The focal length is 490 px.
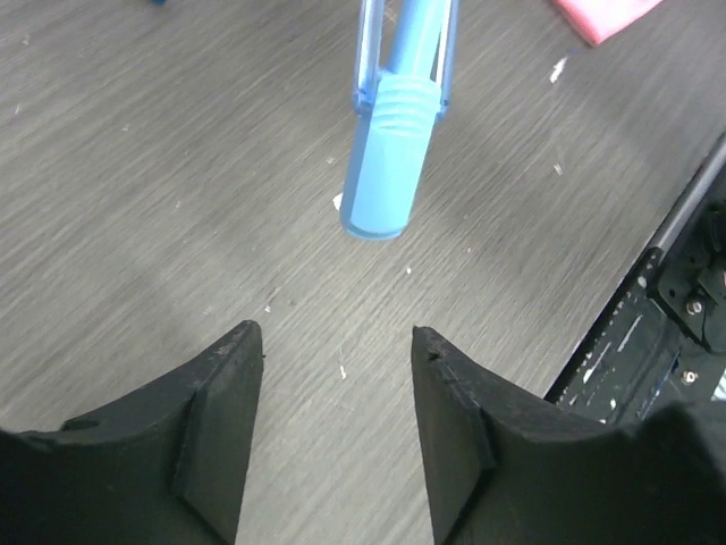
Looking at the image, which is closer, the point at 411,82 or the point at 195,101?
the point at 411,82

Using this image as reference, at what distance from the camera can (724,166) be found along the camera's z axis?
453mm

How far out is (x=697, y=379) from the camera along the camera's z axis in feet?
1.262

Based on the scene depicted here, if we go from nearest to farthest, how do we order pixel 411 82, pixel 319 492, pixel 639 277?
pixel 411 82 → pixel 319 492 → pixel 639 277

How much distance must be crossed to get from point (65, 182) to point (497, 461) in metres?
0.270

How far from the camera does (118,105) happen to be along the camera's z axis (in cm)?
27.4

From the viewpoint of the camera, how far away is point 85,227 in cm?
25.4

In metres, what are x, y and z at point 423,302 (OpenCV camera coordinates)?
(0.039, 0.019, 0.318)

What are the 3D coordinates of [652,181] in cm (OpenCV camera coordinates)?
(24.4, -7.7, 42.1)

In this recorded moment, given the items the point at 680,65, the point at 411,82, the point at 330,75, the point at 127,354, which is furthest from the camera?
the point at 680,65

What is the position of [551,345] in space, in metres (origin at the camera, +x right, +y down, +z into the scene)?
(0.132, 0.051, 0.347)

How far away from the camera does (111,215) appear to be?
26.0cm

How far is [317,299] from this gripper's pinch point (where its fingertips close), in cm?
14.5

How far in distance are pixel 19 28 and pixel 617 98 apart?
0.442 m

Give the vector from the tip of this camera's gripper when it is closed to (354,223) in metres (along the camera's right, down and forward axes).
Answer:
(0.006, -0.033, -0.004)

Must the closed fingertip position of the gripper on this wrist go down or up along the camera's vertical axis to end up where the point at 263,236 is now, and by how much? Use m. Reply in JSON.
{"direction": "up", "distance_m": 0.040}

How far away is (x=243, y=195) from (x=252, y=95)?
2.64 inches

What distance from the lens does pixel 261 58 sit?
0.313 metres

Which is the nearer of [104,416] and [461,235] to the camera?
[104,416]

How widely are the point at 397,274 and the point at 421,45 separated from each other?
0.651 feet

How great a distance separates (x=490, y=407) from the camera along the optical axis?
0.085 metres

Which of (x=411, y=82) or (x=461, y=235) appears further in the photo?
(x=461, y=235)

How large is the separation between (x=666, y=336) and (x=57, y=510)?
431 mm

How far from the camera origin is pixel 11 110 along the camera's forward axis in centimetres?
25.3

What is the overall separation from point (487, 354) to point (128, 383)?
218mm

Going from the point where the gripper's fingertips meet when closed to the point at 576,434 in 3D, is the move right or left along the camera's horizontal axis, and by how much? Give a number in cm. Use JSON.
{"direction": "right", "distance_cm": 3.7}

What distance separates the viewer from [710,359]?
39.4cm
